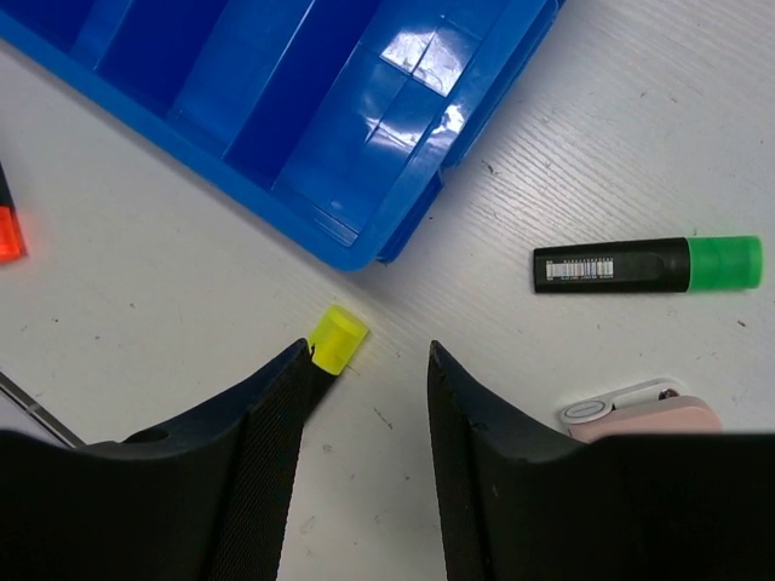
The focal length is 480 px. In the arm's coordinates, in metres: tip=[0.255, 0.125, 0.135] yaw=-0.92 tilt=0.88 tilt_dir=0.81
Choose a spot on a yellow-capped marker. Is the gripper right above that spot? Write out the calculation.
Yellow-capped marker: at (340, 333)
Going straight down, the gripper lands at: (418, 321)
Offset right in the picture ≈ -0.041 m
Offset up in the picture ≈ -0.006 m
Picture right, in the arm's axes = (cos(yaw), sin(yaw)) = (cos(-0.92), sin(-0.92)) = (0.606, -0.796)
Picture up, in the arm's axes = (-sin(yaw), cos(yaw)) = (0.796, 0.606)
Move = offset right * picture right + offset up * picture up = -0.041 * (0.606, -0.796) + (-0.006) * (0.796, 0.606) = (-0.030, 0.029) m
Goal = tip + move = (0.255, 0.125) + (-0.030, 0.029) = (0.225, 0.154) m
Length of the move = sqrt((-0.030)^2 + 0.029^2) = 0.042 m
Lined up (within 0.02 m)? 0.042 >= 0.02, so no
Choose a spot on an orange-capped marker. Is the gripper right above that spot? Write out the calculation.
Orange-capped marker: at (12, 247)
Going straight down, the gripper lands at: (418, 321)
Offset right in the picture ≈ -0.269 m
Offset up in the picture ≈ 0.044 m
Picture right, in the arm's axes = (cos(yaw), sin(yaw)) = (cos(-0.92), sin(-0.92)) = (0.606, -0.796)
Picture up, in the arm's axes = (-sin(yaw), cos(yaw)) = (0.796, 0.606)
Move = offset right * picture right + offset up * picture up = -0.269 * (0.606, -0.796) + 0.044 * (0.796, 0.606) = (-0.128, 0.241) m
Goal = tip + move = (0.255, 0.125) + (-0.128, 0.241) = (0.127, 0.366) m
Length of the move = sqrt((-0.128)^2 + 0.241^2) = 0.273 m
Lined up (within 0.02 m)? 0.273 >= 0.02, so no
